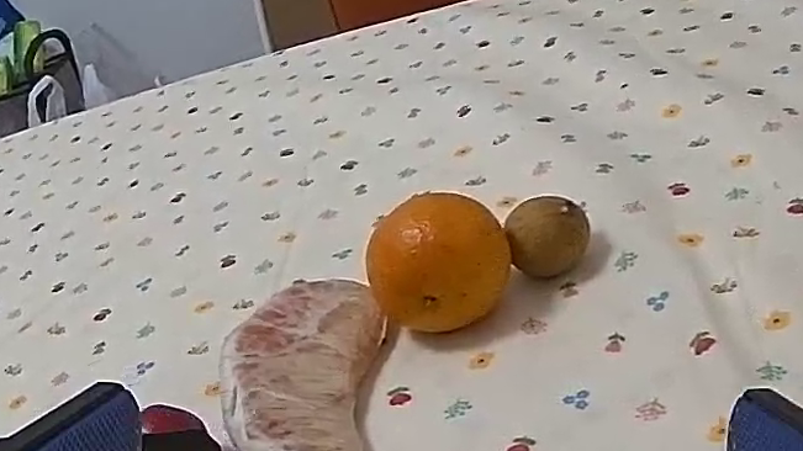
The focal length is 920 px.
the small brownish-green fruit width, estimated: 2.6 cm
